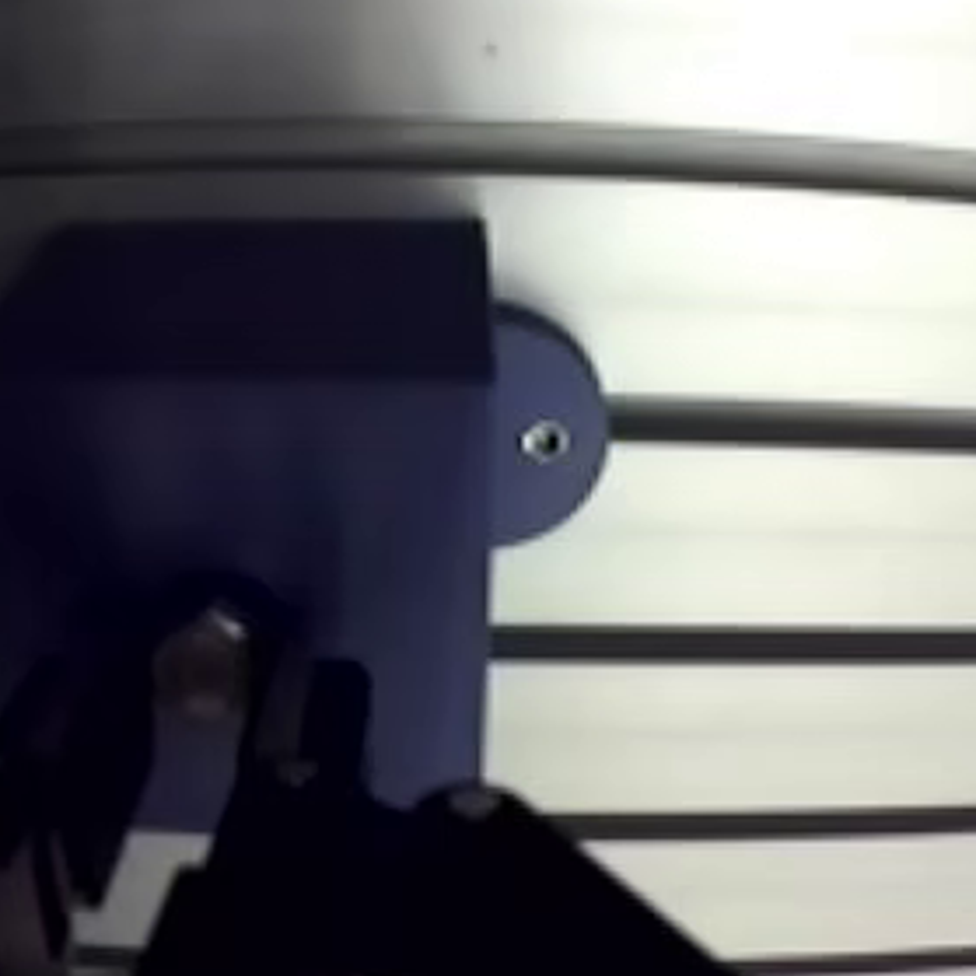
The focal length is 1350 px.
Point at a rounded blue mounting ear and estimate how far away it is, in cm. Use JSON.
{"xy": [550, 432], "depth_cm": 23.5}
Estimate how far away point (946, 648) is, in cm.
27.3
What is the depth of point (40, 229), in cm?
22.5
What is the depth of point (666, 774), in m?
0.29
